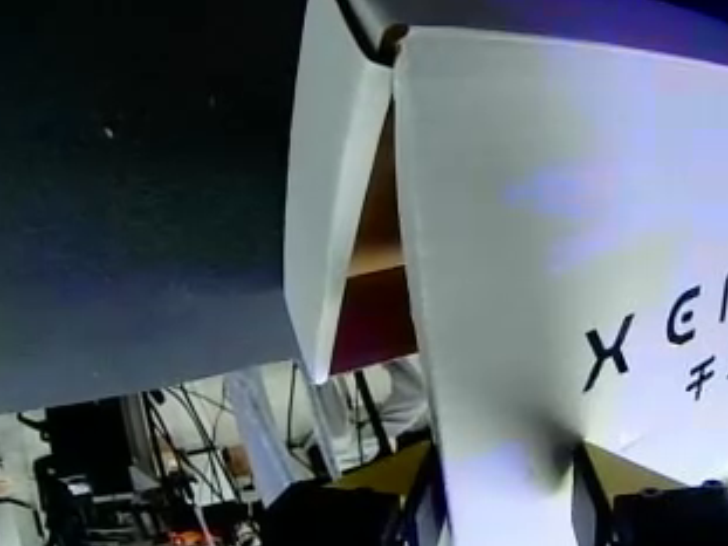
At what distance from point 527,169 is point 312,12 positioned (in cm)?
5.6

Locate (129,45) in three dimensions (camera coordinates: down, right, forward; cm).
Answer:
(-4.6, -5.4, 9.0)

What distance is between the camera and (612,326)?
0.099m

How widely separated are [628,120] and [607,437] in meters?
0.079

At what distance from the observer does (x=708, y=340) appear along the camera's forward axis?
0.118 metres

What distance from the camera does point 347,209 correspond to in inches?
3.76

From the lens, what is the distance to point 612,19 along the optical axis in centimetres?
8.6

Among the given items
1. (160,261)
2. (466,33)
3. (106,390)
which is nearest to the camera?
(466,33)

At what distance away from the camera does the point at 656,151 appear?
3.46 inches

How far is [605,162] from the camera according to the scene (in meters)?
0.084

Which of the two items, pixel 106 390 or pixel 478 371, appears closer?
pixel 478 371

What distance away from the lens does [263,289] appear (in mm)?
199

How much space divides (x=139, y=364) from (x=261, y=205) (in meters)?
0.121

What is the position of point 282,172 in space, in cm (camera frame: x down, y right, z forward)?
(-2.9, -2.5, 14.3)

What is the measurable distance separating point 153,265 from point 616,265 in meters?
0.143

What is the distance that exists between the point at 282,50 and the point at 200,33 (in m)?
0.020

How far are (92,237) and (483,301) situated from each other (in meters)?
0.120

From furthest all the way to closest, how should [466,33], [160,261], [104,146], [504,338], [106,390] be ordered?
[106,390] > [160,261] > [104,146] > [504,338] > [466,33]

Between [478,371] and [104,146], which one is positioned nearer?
[478,371]

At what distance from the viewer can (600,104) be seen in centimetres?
8.0

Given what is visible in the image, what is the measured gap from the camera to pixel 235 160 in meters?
0.133

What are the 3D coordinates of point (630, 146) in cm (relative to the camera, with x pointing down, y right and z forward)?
(-2.6, 5.1, 8.5)

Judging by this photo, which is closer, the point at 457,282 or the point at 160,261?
the point at 457,282
